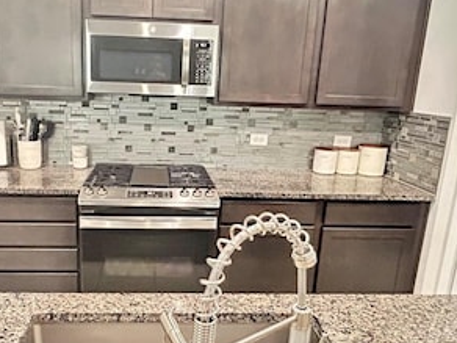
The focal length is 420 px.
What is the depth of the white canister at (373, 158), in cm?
270.4
